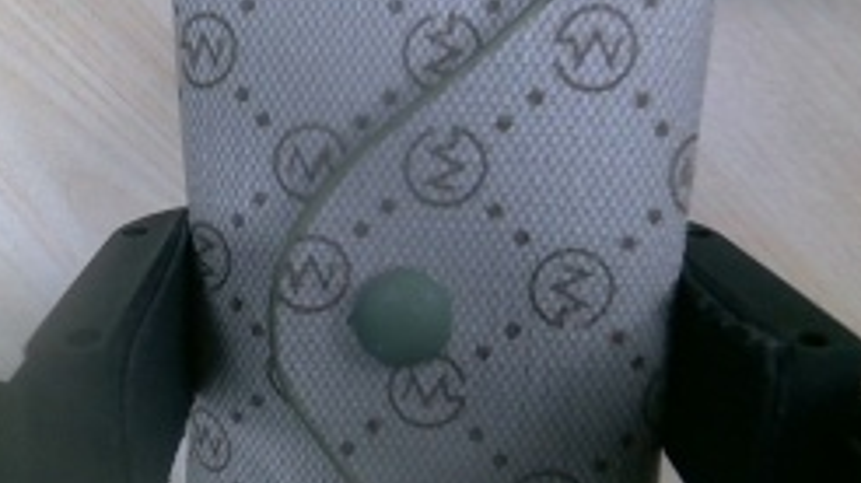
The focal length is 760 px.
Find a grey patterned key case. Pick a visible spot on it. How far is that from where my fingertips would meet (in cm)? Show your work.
Where the fingertips would meet: at (398, 260), depth ≈ 11.2 cm
Grey patterned key case: at (439, 92), depth ≈ 7.0 cm
Forward = object depth - fingertip depth = 7.0 - 11.2 = -4.2 cm
Right of the fingertips ≈ 0.0 cm
Down from the fingertips ≈ -1.8 cm
Straight-line distance = √(forward² + right² + down²) = √((-4.2)² + 0.0² + (-1.8)²) = 4.6 cm
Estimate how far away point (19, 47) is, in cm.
15.1
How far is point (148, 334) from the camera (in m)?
0.073
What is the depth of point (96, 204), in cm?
15.7
